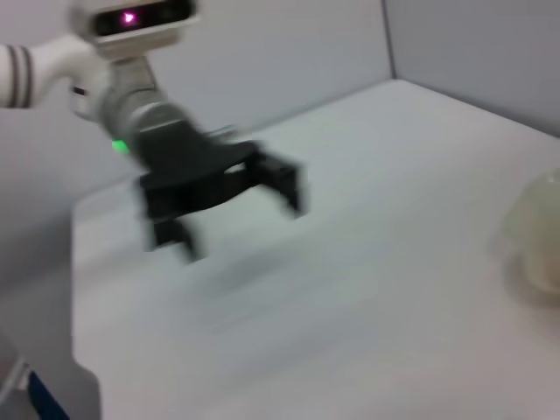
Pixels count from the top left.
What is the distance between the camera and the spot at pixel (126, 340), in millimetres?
528 millimetres
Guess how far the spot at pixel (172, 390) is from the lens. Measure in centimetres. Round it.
46 centimetres
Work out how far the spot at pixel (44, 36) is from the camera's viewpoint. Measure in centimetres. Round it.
74 centimetres
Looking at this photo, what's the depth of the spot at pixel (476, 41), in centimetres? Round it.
72 centimetres
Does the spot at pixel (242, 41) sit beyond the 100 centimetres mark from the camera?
no
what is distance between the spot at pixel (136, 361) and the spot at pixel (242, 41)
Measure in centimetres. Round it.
54 centimetres
